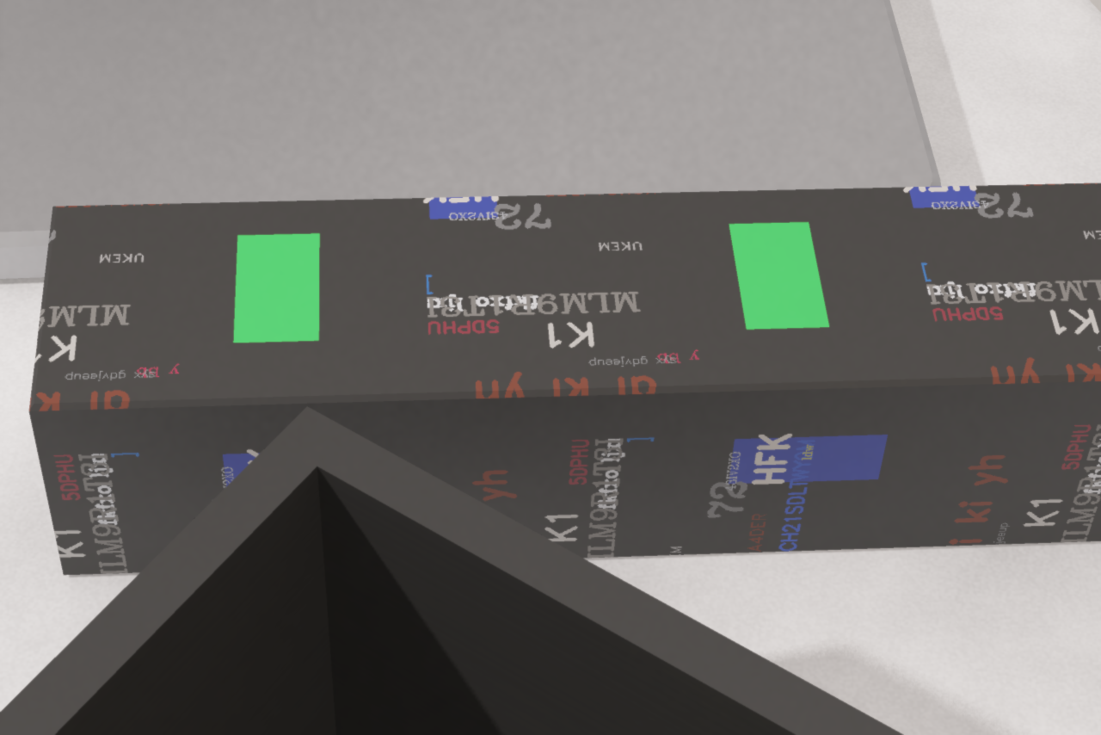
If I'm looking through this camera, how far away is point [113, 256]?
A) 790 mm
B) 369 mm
B

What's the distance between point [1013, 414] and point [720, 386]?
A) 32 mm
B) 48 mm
B

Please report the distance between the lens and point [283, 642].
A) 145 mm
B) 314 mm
B

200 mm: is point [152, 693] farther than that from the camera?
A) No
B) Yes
B

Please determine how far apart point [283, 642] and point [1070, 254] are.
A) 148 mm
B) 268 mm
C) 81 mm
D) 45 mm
A

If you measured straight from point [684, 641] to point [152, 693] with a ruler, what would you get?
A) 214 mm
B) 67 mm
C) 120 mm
B

